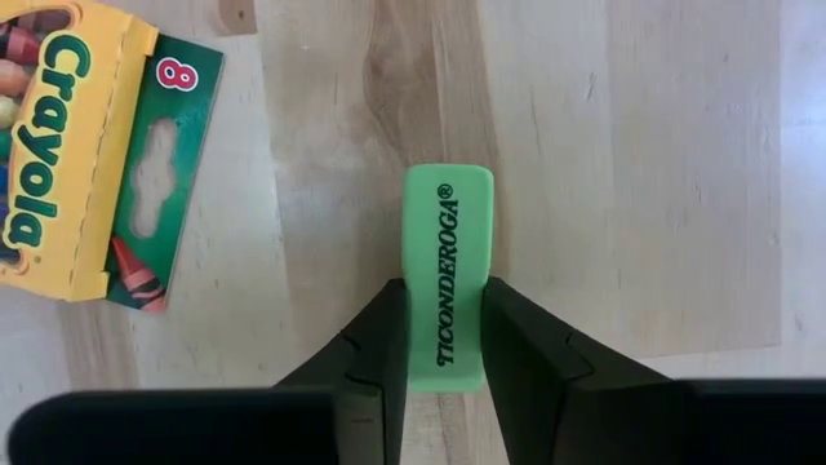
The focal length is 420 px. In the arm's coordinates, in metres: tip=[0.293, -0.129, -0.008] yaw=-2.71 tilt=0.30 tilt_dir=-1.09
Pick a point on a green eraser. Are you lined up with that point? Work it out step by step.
Green eraser: pixel (447, 270)
Going straight down, the gripper lands at: (450, 301)
Gap right in the image ≈ -0.001 m
Gap up in the image ≈ 0.009 m
Image right, in the arm's axes = (cos(yaw), sin(yaw)) = (cos(-2.71), sin(-2.71)) = (-0.908, -0.418)
Image up, in the arm's axes = (-sin(yaw), cos(yaw)) = (0.418, -0.908)
Move = gap right · image right + gap up · image up = -0.001 · (-0.908, -0.418) + 0.009 · (0.418, -0.908) = (0.005, -0.008) m
Goal = tip + move = (0.293, -0.129) + (0.005, -0.008) = (0.298, -0.137) m
Length of the move = √(0.005² + (-0.008)²) = 0.009 m
Lined up (within 0.02 m)? 0.009 < 0.02, so yes
